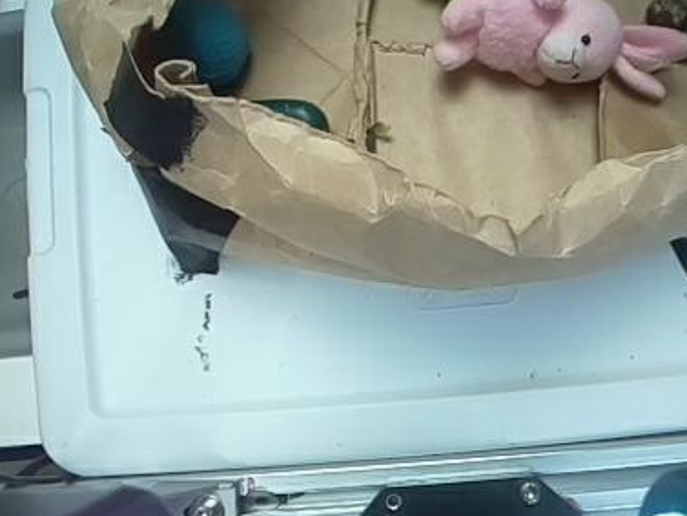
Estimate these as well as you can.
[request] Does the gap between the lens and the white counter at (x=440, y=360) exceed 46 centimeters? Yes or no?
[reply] No.
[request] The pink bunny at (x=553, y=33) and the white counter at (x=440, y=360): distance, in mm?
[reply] 147 millimeters.
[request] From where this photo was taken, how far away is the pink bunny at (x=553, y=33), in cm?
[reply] 25 centimeters.
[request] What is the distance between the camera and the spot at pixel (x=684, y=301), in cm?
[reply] 26 centimeters.
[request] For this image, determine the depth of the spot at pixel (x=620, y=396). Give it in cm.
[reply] 26 centimeters.
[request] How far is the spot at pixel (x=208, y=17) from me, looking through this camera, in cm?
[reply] 27 centimeters.
